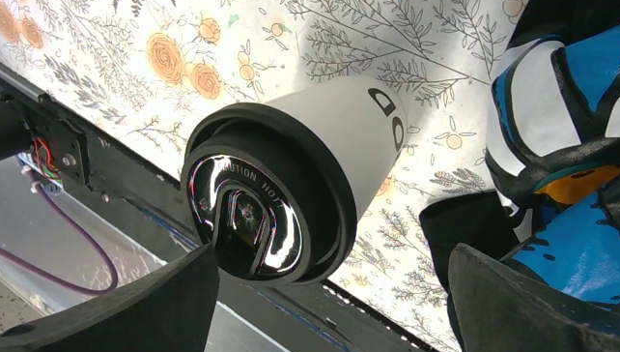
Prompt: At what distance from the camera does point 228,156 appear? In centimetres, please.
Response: 16.9 cm

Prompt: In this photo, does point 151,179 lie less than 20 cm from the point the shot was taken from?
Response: no

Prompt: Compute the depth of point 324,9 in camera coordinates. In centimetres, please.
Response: 25.1 cm

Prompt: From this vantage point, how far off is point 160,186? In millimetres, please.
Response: 422 mm

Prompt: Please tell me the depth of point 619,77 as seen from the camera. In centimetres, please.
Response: 12.9 cm

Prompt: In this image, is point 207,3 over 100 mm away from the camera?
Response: yes

